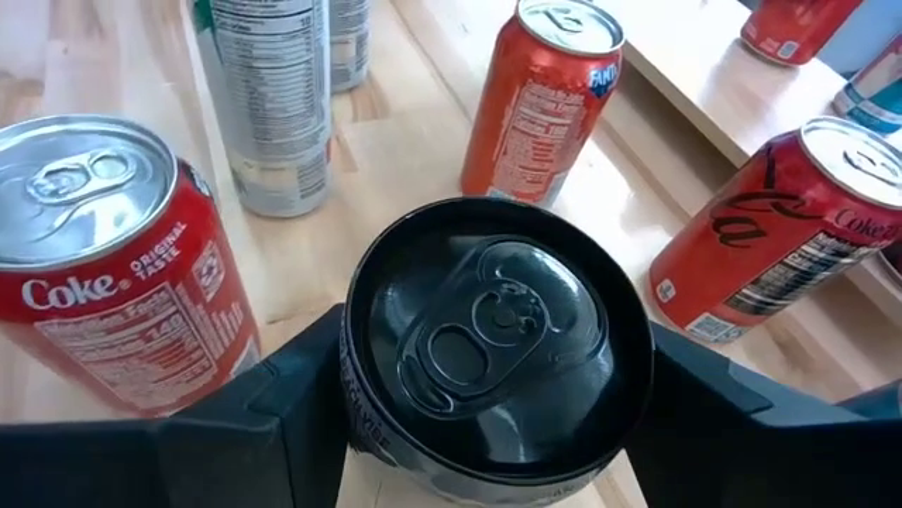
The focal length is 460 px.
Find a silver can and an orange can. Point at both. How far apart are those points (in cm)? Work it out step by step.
Silver can: pixel (268, 98), depth ≈ 20.3 cm
Orange can: pixel (543, 98), depth ≈ 22.1 cm
Offset in the image plane ≈ 12.6 cm
Depth offset = 22.1 - 20.3 = 1.8 cm
Distance = √(offset in the image plane² + depth offset²) = √(12.6² + 1.8²) = 12.7 cm
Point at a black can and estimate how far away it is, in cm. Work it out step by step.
Pixel: (485, 332)
Opposite edges: (353, 276), (632, 427)
Size in pixels = √((632 - 353)² + (427 - 276)²) = 317 px
Real size ≈ 5.2 cm
Depth = focal length × real size / size in pixels = 460 × 5.2 / 317 = 7.5 cm
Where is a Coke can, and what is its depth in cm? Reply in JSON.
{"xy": [104, 261], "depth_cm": 11.3}
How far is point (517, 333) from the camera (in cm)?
7.8
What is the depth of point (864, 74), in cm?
35.6
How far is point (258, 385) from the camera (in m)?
0.07
